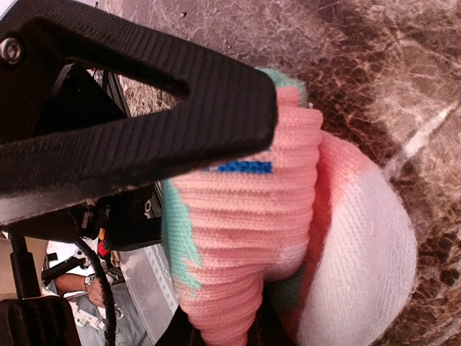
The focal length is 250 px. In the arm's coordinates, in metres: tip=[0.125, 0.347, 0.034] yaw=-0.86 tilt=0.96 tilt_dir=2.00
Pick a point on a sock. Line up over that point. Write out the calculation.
Sock: at (239, 223)
Going straight down, the gripper lands at: (270, 274)
Error right in the picture: about 0.025 m, after correcting for the viewing angle (in raw pixels, the point is left of the landing spot)
Error up in the picture: about 0.047 m
Picture right, in the arm's axes = (cos(yaw), sin(yaw)) = (cos(-0.86), sin(-0.86)) = (0.652, -0.758)
Picture up, in the arm's axes = (-sin(yaw), cos(yaw)) = (0.758, 0.652)
Move = error right * picture right + error up * picture up = 0.025 * (0.652, -0.758) + 0.047 * (0.758, 0.652) = (0.052, 0.012) m
Goal = tip + move = (0.125, 0.347) + (0.052, 0.012) = (0.177, 0.359) m
Length of the move = sqrt(0.052^2 + 0.012^2) = 0.053 m
Already lined up (within 0.02 m)? 0.053 >= 0.02, so no
